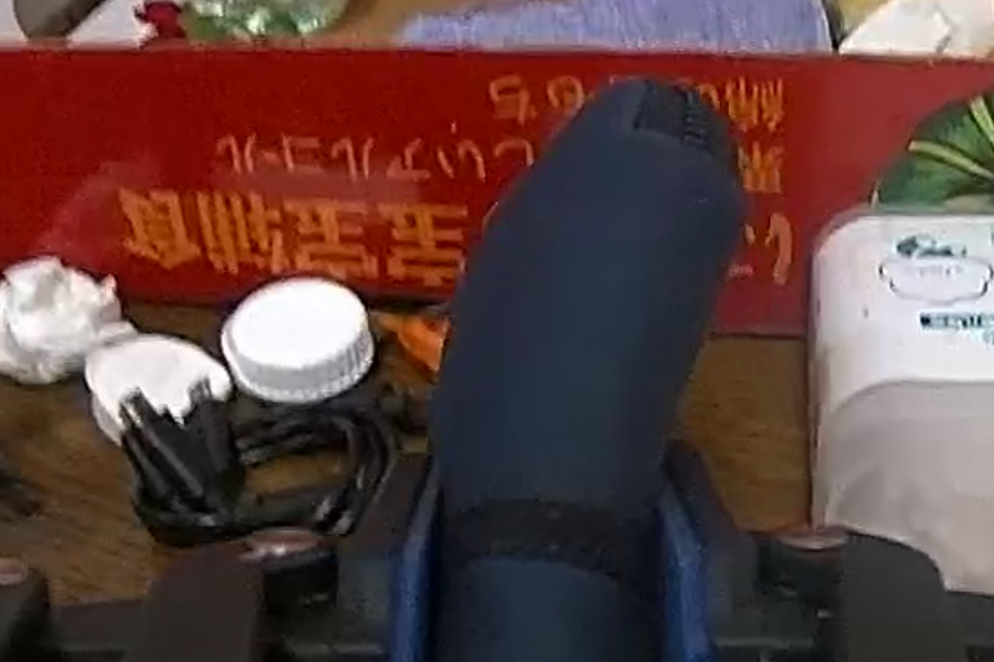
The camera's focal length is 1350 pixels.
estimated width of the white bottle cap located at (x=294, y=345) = 3 centimeters.
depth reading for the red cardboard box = 30 centimeters.
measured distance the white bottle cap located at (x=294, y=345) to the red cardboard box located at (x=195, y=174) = 5 centimeters.
